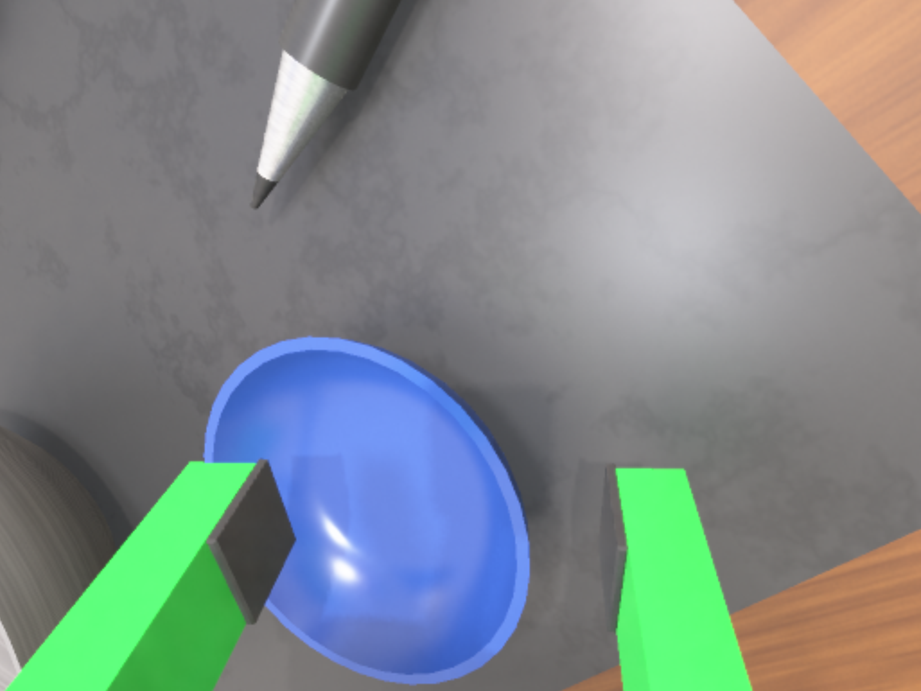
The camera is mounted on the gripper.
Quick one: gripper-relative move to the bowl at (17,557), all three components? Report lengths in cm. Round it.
13cm left / 5cm down / 2cm forward

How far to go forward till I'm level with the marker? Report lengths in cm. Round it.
Approx. 5cm

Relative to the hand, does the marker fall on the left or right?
Left

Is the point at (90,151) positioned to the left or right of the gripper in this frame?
Left

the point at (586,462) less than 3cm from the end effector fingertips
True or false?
False

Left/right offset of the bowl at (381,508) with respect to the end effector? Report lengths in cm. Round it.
3cm left

